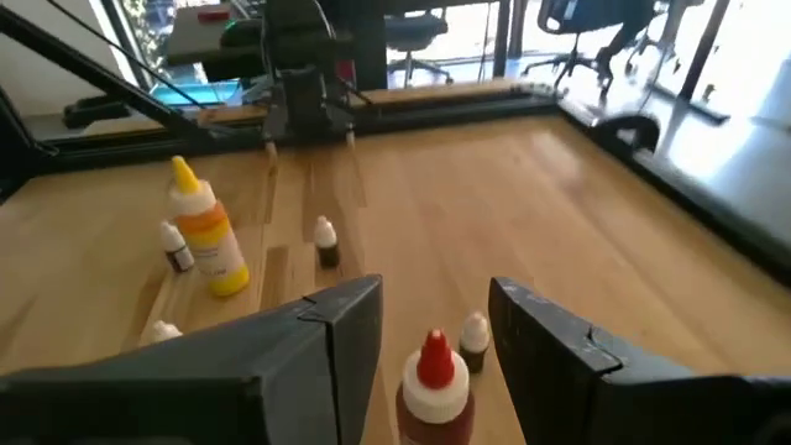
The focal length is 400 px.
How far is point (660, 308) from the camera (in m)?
0.305
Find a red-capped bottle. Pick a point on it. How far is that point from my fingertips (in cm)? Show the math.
Where the fingertips would meet: pixel (441, 292), depth ≈ 10.9 cm
Red-capped bottle: pixel (434, 378), depth ≈ 15.3 cm
Ahead = object depth - fingertip depth = 15.3 - 10.9 = 4.4 cm
Right of the fingertips ≈ 0.1 cm
Down from the fingertips ≈ 4.1 cm
Total distance = √(ahead² + right² + down²) = √(4.4² + 0.1² + 4.1²) = 6.0 cm
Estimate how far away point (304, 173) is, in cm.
49.8
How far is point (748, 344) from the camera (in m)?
0.276
